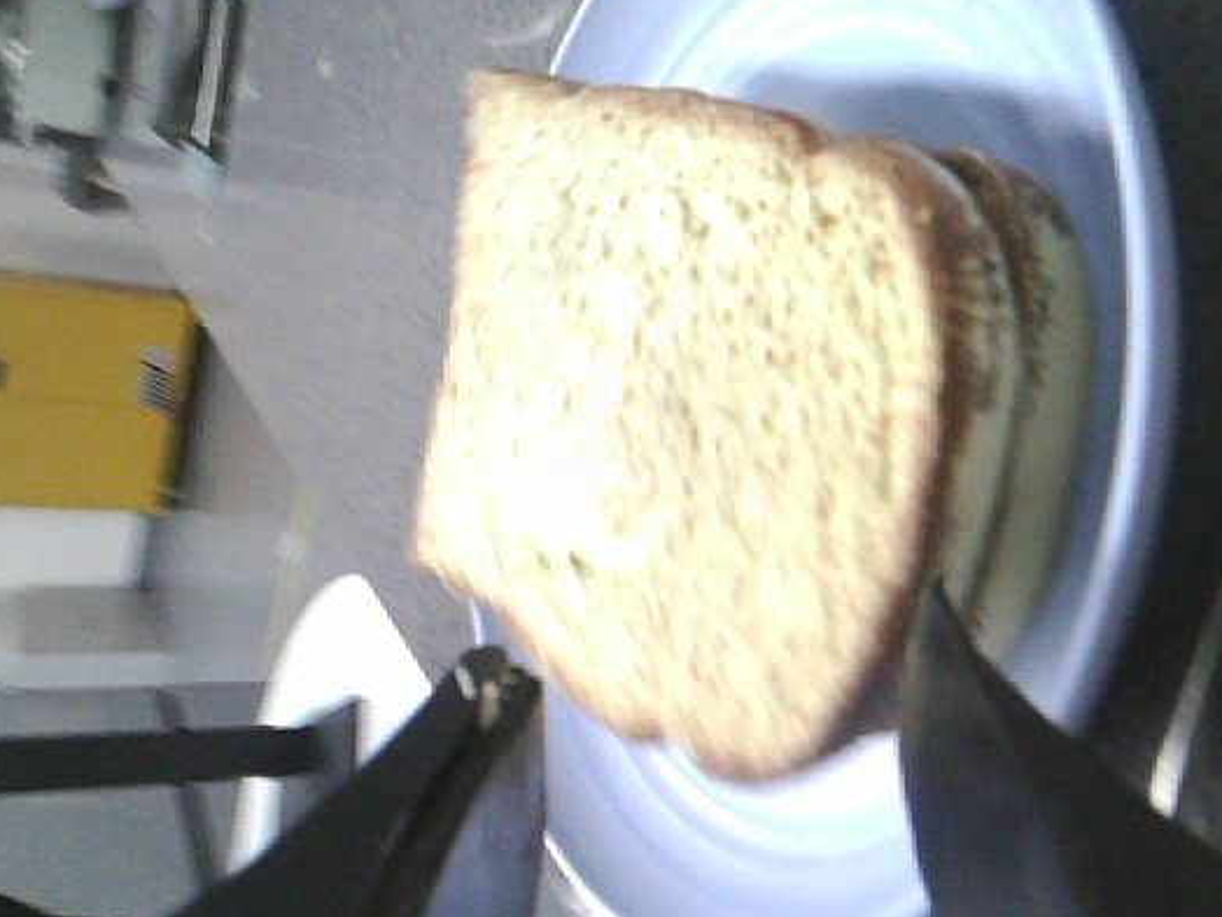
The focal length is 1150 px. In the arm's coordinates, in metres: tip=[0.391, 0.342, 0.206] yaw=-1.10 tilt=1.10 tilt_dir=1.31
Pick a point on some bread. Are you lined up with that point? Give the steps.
Bread: at (726, 414)
Going straight down, the gripper lands at: (1215, 722)
Error right in the picture ≈ -0.039 m
Error up in the picture ≈ 0.047 m
Picture right, in the arm's axes = (cos(yaw), sin(yaw)) = (cos(-1.10), sin(-1.10)) = (0.454, -0.891)
Picture up, in the arm's axes = (-sin(yaw), cos(yaw)) = (0.891, 0.454)
Move = error right × picture right + error up × picture up = -0.039 × (0.454, -0.891) + 0.047 × (0.891, 0.454) = (0.024, 0.056) m
New position = tip + move = (0.391, 0.342) + (0.024, 0.056) = (0.415, 0.398) m
Length of the move = √(0.024² + 0.056²) = 0.061 m
Lined up (within 0.02 m)? 0.061 ≥ 0.02, so no
